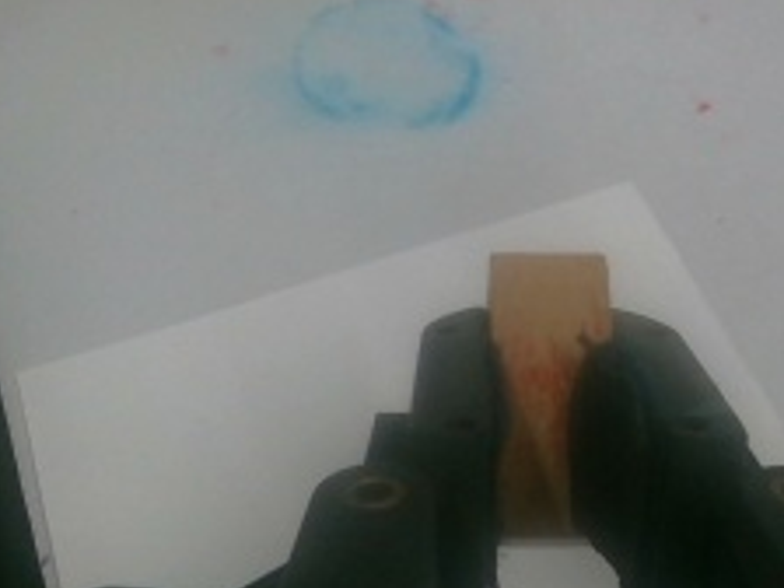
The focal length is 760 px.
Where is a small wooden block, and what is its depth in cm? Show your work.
Pixel: (547, 288)
Edge pixels: (551, 257), (551, 537)
Span in the image = 537 - 257 = 280 px
Real span ~ 4.0 cm
Distance from the camera = focal length * real span / span in the image = 760 * 4.0 / 280 = 10.9 cm
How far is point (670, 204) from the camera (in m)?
0.190
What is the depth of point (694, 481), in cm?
7.7
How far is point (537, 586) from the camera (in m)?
0.148
